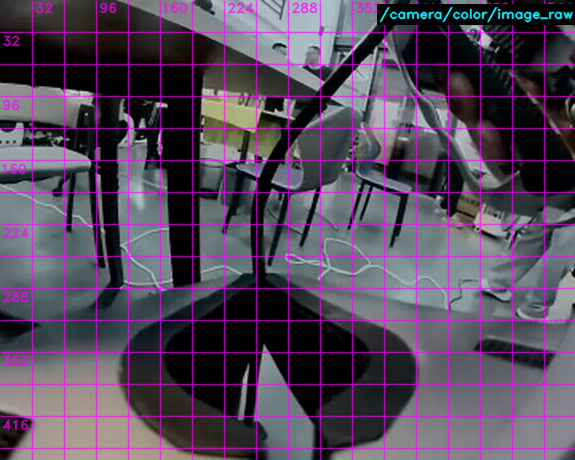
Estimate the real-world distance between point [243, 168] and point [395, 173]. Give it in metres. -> 3.8 m
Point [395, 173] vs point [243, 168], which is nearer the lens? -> Point [243, 168]
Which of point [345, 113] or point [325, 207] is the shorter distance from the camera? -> Point [345, 113]
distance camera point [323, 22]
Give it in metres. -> 3.6 m
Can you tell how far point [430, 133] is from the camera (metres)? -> 3.7 m
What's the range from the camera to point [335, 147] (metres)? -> 1.0 m
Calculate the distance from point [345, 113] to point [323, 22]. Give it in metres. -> 4.5 m
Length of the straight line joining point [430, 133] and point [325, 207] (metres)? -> 3.0 m
